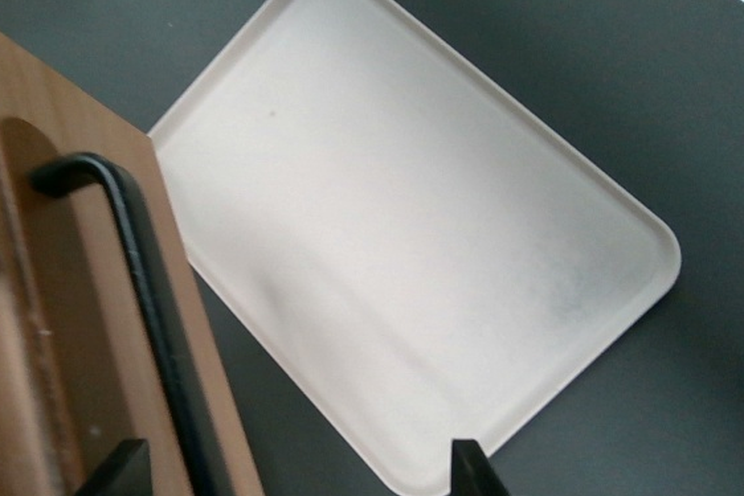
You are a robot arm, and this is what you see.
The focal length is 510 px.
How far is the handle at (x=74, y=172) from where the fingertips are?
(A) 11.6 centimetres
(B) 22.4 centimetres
A
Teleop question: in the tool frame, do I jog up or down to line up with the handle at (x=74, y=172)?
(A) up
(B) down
A
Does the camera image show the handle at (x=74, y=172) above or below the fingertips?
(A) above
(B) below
A
